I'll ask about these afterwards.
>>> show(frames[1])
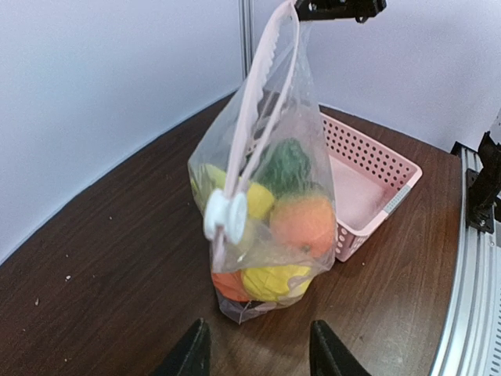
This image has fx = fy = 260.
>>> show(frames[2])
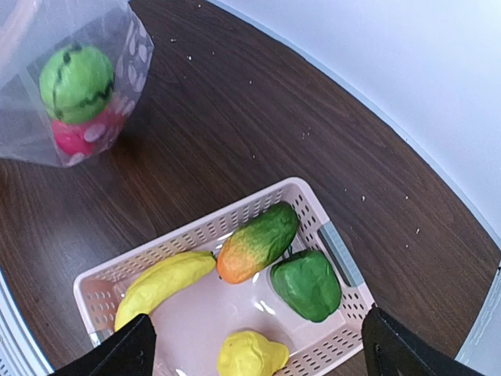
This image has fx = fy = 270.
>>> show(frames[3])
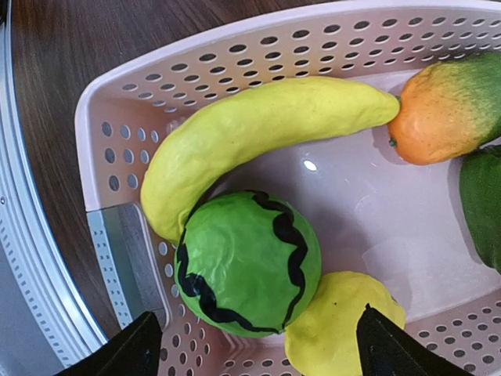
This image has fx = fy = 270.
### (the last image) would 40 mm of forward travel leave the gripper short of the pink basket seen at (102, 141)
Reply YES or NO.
YES

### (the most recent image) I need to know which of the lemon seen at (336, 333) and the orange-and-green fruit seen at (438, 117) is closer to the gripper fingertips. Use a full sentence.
Looking at the lemon seen at (336, 333) and the orange-and-green fruit seen at (438, 117), the one closer to the robot's fingers is the lemon.

